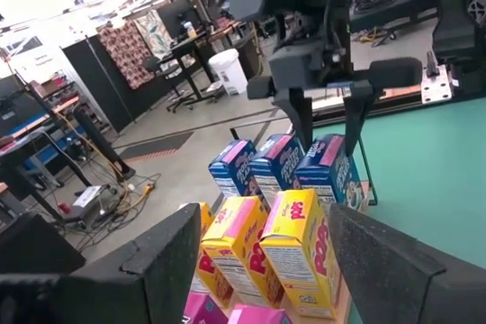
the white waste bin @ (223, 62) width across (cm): 36.1
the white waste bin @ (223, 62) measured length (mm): 624
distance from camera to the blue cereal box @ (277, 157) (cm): 38.2
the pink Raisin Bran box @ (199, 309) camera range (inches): 9.3
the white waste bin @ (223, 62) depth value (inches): 165.5
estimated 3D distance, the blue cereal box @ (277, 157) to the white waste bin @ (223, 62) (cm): 410.3
